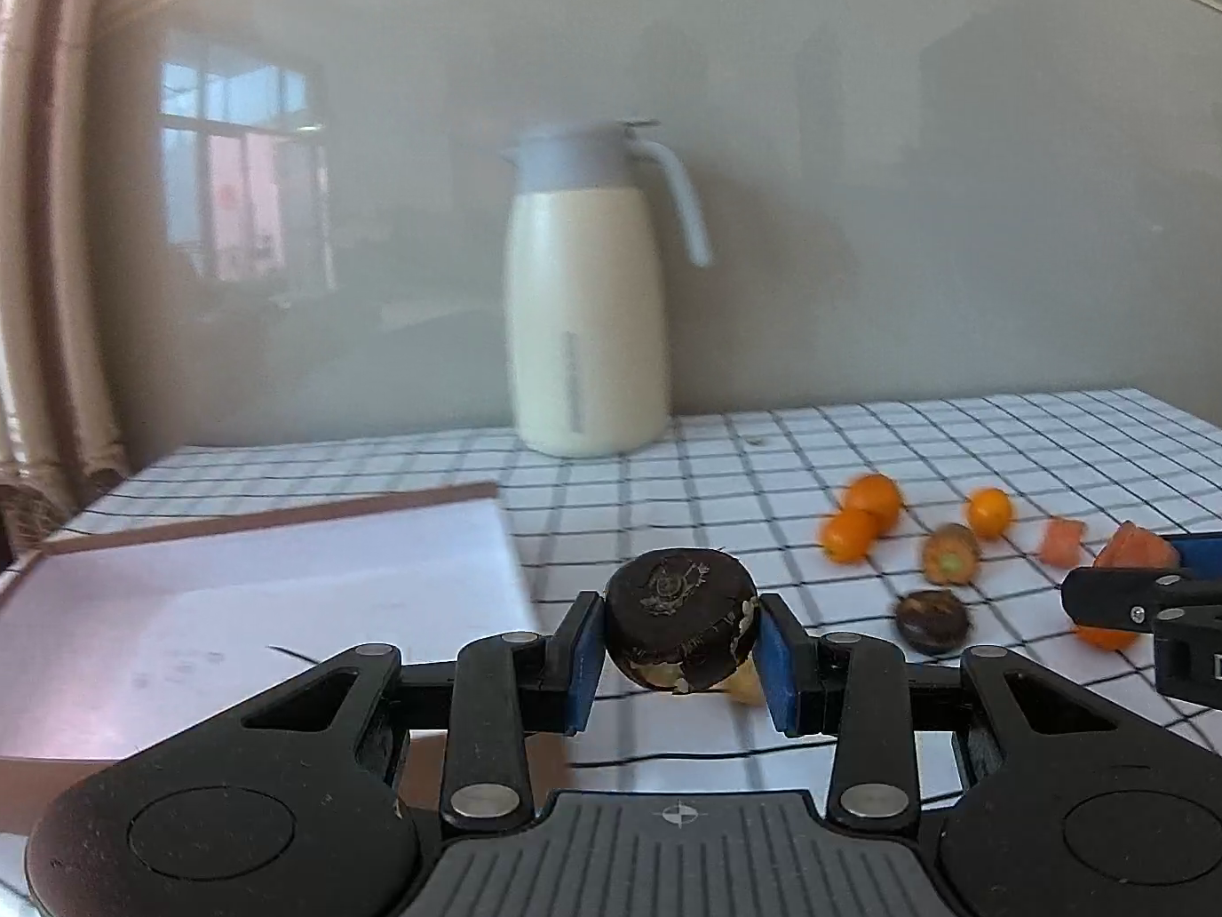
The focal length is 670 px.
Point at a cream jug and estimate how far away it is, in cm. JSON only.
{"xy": [588, 289], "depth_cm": 50.3}
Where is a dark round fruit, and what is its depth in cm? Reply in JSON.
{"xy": [680, 619], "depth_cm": 14.1}
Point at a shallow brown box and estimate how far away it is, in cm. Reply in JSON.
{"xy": [264, 520], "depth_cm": 34.3}
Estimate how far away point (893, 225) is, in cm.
62.1
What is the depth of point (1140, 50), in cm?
56.1
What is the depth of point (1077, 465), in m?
0.483
